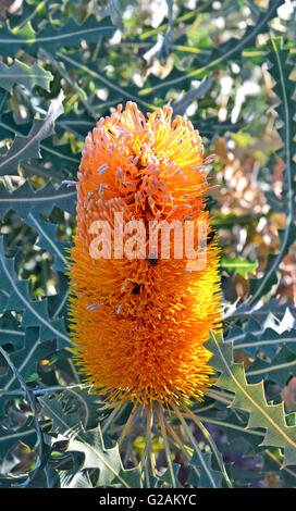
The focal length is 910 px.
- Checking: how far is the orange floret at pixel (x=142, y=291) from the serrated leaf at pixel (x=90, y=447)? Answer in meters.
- Close to 0.079 meters.
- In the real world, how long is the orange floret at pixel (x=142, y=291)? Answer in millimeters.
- It's about 146 millimeters long.
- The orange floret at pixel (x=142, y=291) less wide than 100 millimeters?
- yes
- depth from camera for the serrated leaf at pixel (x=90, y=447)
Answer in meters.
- Somewhere near 0.437 meters.
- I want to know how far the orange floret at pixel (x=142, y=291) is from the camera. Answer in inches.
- Roughly 17.4 inches.
